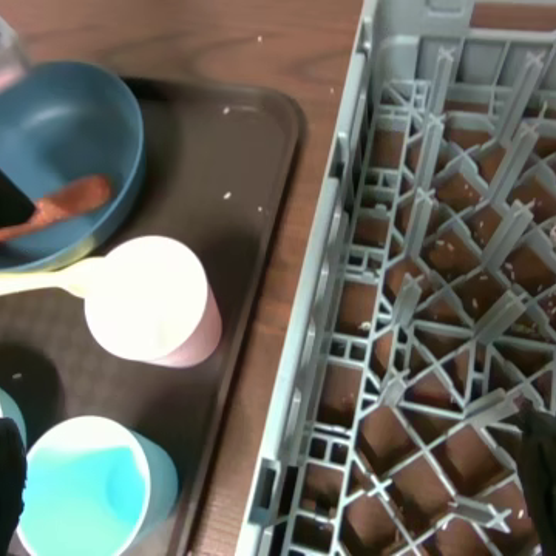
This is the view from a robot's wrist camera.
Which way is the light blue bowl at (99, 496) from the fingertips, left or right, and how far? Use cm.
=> Roughly 10.8 centimetres to the left for the light blue bowl at (99, 496).
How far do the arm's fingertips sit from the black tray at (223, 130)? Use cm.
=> I'd put it at 38.1 centimetres.
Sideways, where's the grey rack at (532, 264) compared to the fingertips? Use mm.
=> Roughly 186 millimetres to the right for the grey rack at (532, 264).
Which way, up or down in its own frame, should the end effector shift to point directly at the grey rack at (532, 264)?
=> In gripper coordinates, the vertical direction toward the grey rack at (532, 264) is down.
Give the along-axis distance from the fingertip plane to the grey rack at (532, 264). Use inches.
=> 9.7 inches.
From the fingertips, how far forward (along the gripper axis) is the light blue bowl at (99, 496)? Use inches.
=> Roughly 6.6 inches.
